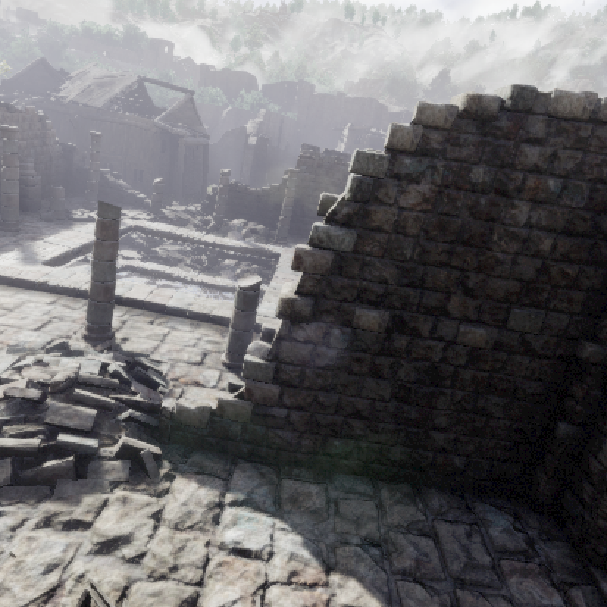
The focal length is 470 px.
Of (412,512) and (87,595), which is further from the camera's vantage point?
(412,512)

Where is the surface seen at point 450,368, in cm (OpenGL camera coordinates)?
(247, -104, -815)

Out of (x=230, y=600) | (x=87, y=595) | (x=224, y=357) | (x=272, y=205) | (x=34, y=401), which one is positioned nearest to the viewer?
(x=87, y=595)

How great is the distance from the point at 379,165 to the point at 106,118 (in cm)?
3258

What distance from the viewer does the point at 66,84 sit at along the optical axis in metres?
34.6

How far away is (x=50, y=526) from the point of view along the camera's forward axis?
6.69 m

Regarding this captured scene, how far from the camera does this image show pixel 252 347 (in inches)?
329

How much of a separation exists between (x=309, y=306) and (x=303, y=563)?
3.63 meters

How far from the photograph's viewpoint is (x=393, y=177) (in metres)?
7.05

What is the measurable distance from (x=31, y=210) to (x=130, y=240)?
17.4 ft

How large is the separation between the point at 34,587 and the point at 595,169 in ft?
30.3

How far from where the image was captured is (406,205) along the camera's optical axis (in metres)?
7.17

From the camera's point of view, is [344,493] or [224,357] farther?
[224,357]

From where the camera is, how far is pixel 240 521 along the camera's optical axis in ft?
24.5

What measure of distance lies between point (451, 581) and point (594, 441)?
123 inches

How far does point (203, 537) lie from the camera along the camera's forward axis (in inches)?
278

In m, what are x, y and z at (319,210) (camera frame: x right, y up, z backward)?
(0.26, 1.58, -7.71)

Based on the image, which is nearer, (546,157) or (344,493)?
(546,157)

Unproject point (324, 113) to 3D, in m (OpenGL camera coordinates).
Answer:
(2.86, 27.11, -64.15)

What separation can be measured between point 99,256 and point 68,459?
493 cm

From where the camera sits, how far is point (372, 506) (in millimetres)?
8231

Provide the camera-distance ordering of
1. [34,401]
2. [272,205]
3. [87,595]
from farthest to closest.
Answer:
[272,205]
[34,401]
[87,595]

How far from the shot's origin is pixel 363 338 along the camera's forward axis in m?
7.99
